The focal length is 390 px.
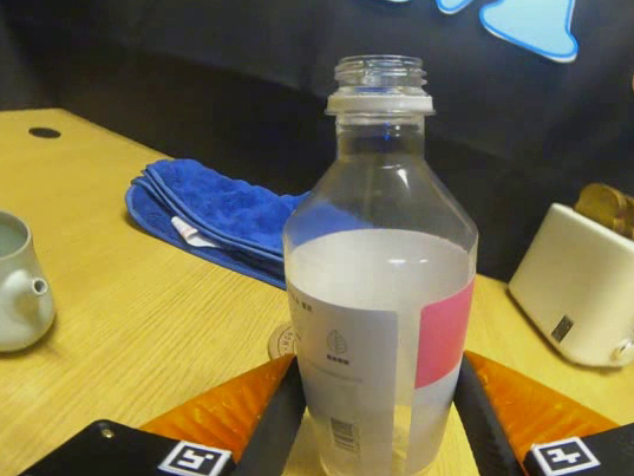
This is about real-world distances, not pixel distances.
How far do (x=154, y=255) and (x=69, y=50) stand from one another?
1.760ft

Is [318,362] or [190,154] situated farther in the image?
[190,154]

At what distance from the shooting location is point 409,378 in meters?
0.095

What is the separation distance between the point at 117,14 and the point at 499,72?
2.032ft

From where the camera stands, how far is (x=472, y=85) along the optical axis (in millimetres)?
427

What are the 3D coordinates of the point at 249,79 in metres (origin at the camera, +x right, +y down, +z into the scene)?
(-0.103, -0.252, 0.489)

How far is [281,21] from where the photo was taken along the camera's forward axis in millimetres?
447

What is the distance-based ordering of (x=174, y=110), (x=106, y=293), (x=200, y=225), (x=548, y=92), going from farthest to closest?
(x=174, y=110) > (x=548, y=92) > (x=200, y=225) > (x=106, y=293)

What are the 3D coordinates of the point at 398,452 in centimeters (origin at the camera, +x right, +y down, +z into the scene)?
(2.6, 9.1, 11.6)

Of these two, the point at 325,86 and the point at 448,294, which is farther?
the point at 325,86

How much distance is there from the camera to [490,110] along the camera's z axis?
0.434 metres

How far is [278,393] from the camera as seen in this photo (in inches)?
4.51

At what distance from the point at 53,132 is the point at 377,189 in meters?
0.675

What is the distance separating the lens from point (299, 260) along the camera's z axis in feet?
0.320

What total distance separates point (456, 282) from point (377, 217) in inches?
1.09

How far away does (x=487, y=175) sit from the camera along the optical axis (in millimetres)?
470

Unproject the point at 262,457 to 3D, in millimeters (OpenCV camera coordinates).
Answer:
(-17, 68, 86)

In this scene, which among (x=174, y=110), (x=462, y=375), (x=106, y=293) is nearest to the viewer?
(x=462, y=375)

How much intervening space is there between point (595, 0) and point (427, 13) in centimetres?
27.9

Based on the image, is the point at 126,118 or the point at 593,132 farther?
the point at 126,118

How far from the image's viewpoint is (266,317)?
288 mm

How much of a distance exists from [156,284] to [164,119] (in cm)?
38.5

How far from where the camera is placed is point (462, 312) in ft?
0.312
